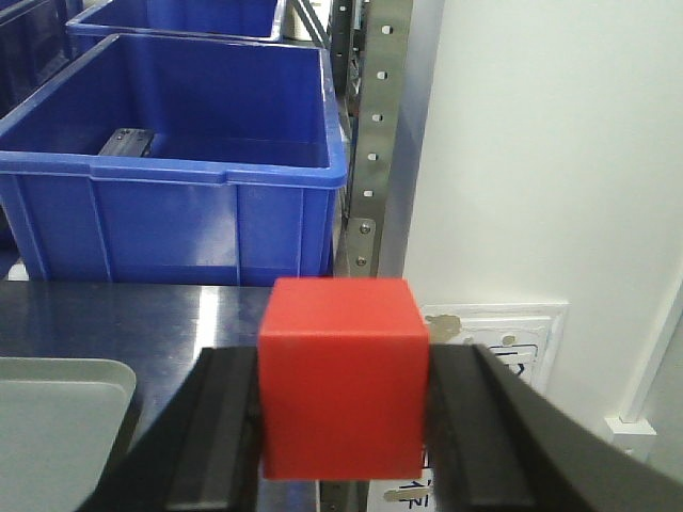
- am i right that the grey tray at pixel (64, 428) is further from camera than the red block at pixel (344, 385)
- yep
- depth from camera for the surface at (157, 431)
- Roughly 8.6 centimetres.
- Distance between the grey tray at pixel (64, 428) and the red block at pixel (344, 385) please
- Around 34.5 centimetres.
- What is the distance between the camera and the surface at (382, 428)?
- About 11.0 centimetres.
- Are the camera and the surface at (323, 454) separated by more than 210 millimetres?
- nope
